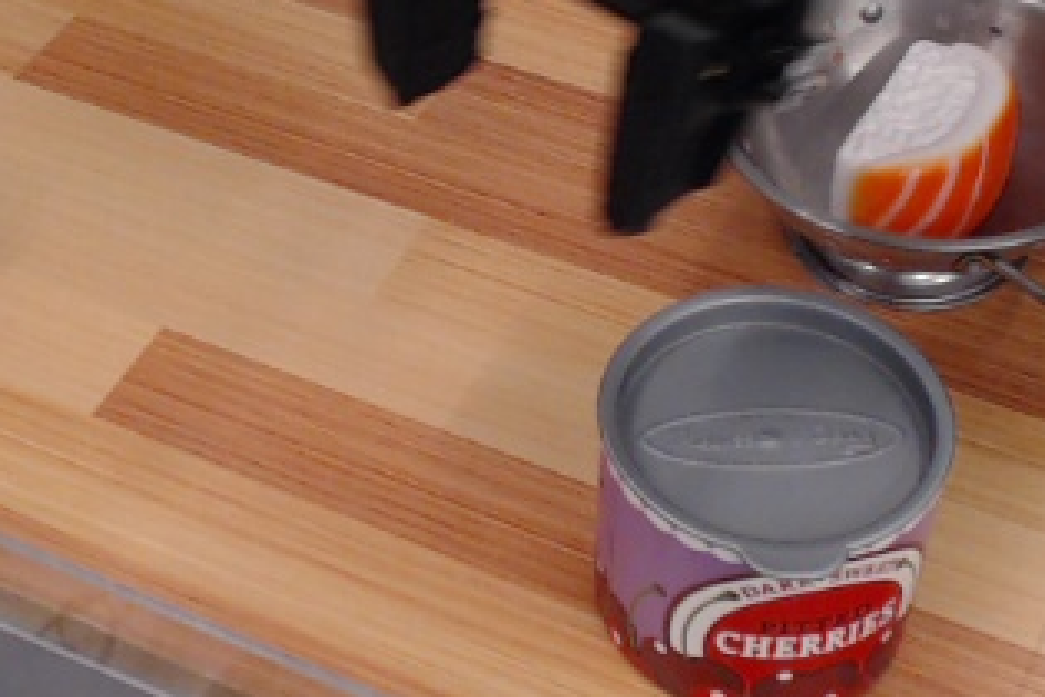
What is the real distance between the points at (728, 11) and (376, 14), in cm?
7.7
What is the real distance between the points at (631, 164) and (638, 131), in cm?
0.8
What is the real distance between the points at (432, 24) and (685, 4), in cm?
6.9
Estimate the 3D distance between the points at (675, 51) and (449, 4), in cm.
6.9
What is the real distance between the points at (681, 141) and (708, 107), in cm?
0.7
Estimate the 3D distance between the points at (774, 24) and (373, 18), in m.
0.084
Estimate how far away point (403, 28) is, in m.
0.377
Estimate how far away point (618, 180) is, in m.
0.354
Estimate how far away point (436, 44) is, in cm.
38.9
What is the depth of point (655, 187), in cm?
34.9
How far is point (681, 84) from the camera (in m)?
0.332
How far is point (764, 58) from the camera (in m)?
0.330
